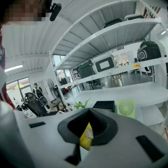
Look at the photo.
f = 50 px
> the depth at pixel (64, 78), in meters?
4.665 meters
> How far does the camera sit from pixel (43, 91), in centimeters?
289.2 centimeters
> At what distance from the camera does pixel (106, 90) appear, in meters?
1.005 meters
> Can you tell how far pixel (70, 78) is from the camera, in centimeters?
541.6 centimeters
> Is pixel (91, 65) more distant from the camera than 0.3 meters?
yes
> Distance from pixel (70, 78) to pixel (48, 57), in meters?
3.324 meters
